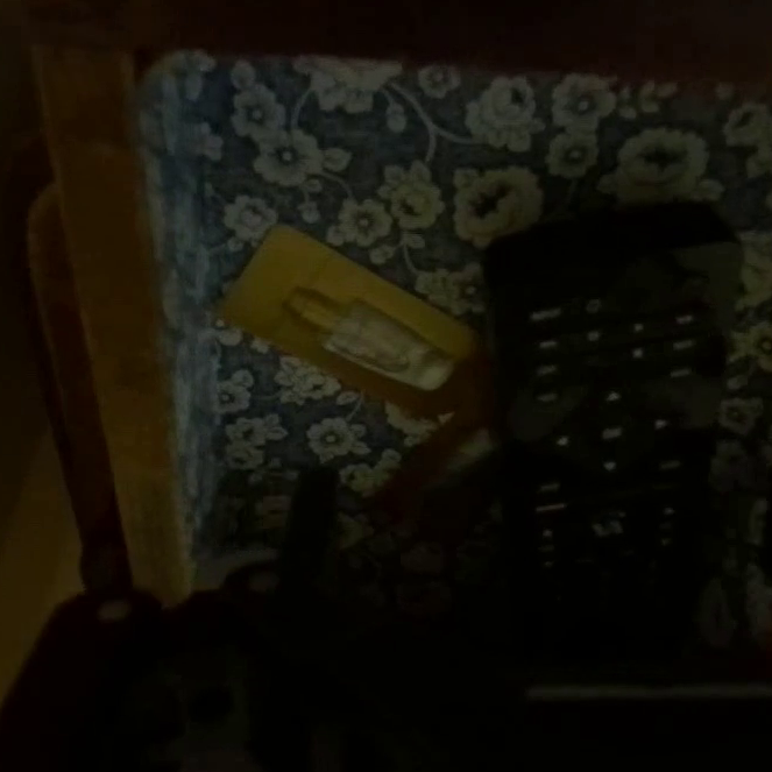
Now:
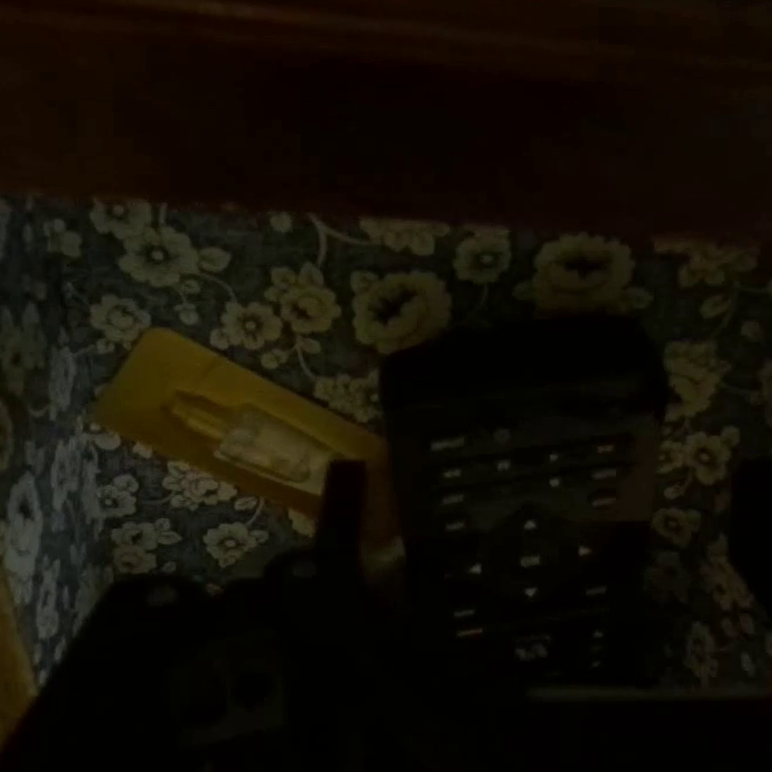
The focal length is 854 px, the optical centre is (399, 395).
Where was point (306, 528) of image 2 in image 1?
[401, 422]
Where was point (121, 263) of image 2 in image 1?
[255, 165]
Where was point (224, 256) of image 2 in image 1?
[345, 156]
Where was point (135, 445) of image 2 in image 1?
[254, 340]
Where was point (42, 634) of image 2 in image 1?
[189, 492]
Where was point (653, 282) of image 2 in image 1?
[725, 173]
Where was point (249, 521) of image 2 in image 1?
[349, 415]
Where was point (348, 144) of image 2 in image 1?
[505, 3]
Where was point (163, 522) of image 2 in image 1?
[273, 417]
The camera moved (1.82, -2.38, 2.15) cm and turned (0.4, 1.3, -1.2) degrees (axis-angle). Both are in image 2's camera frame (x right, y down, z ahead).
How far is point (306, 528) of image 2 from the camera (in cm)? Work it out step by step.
In image 1: (401, 422)
Lens distortion: small
Without the rotation = (401, 422) rotated by (-0.4, -1.3, 1.2) degrees = (381, 428)
Shift in y = 428 − 528 = -100 px
Pixels from centre = 428 − 395 = 33 px
Depth = (focal length × move down − pixels from centre × move ahead) ÷ shift = (854 × (-2.38) − 33 × 2.15) ÷ (-100) = (-2032.52 − 70.95) ÷ (-100) = -2103.47 ÷ (-100) = 21.0 cm
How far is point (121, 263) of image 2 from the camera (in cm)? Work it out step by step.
In image 1: (255, 165)
Lens distortion: small
Without the rotation = (255, 165) rotated by (-0.4, -1.3, 1.2) degrees = (240, 167)
Shift in x = 240 − 121 = 119 px
Pixels from centre = 240 − 399 = -159 px
Depth = (focal length × move right − pixels from centre × move ahead) ÷ shift = (854 × 1.82 − (-159) × 2.15) ÷ 119 = (1554.28 − (-341.85)) ÷ 119 = 1896.13 ÷ 119 = 15.9 cm
